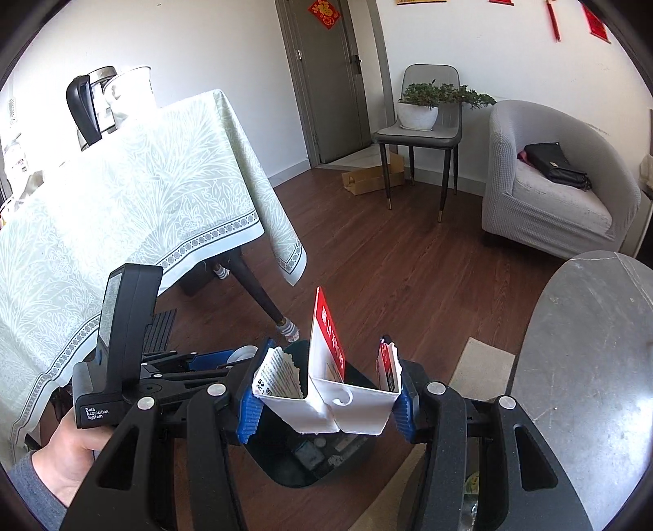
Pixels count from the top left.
The depth of the spot at (346,164) is 2.084 metres.
The Euclidean distance from the pale patterned cloth at (123,204) to the torn white carton at (347,409) measures 0.399 metres.
The vector from the bin at (310,462) to the spot at (445,276) has a length of 0.780 metres.
The pale patterned cloth at (123,204) appears at a camera distance of 0.274 metres.
In camera coordinates, the spot at (445,276) has a depth of 0.885 metres.
Comparing the bin at (310,462) with the torn white carton at (347,409), the nearer to the camera is the torn white carton.
